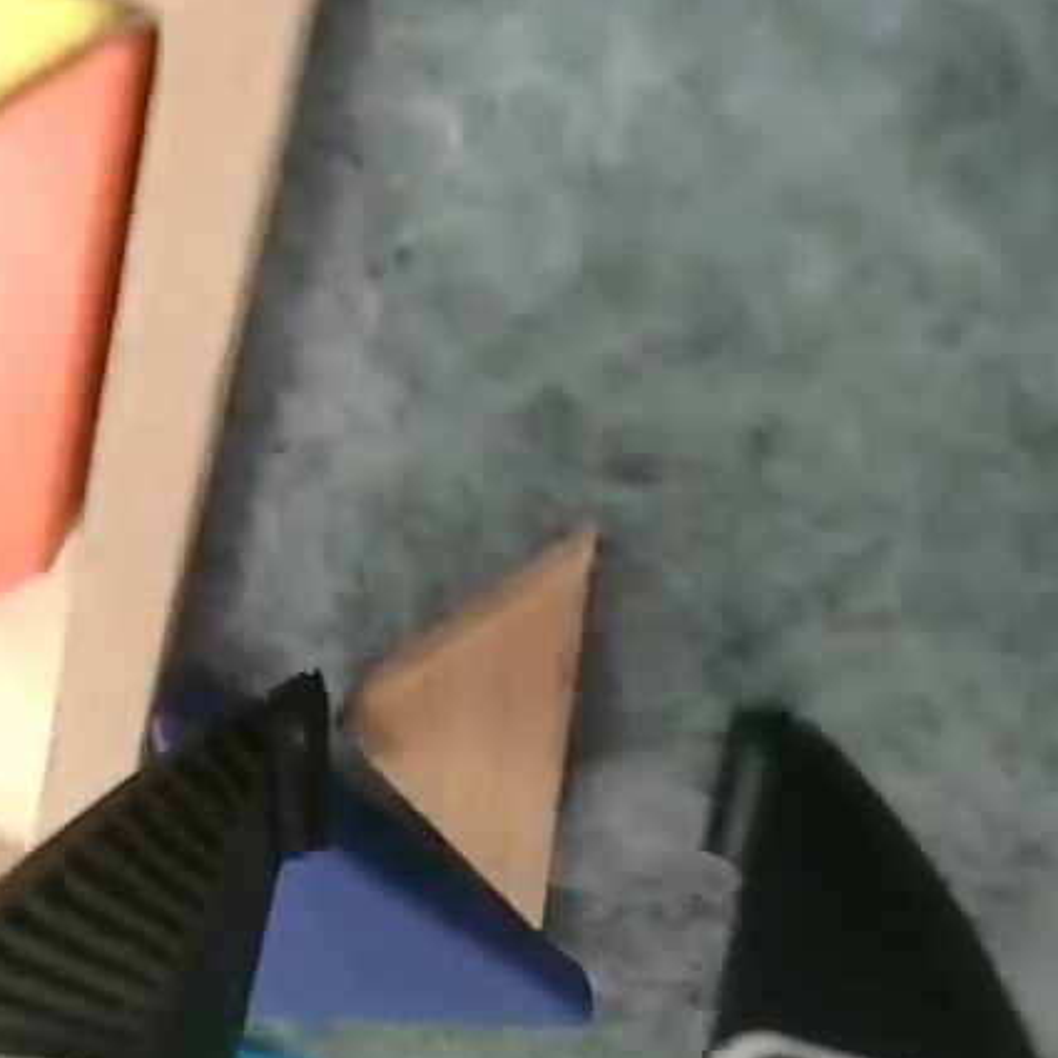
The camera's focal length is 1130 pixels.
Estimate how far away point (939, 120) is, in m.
0.09
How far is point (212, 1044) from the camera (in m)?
0.09
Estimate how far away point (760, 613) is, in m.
0.11
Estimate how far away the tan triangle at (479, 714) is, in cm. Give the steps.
True span ~ 2.2 cm
Edges: (355, 697), (567, 727)
Span in pixels = sqrt((567 - 355)**2 + (727 - 697)**2) = 214 px
Distance from the camera = focal length * true span / span in pixels = 1130 * 2.2 / 214 = 11.6 cm
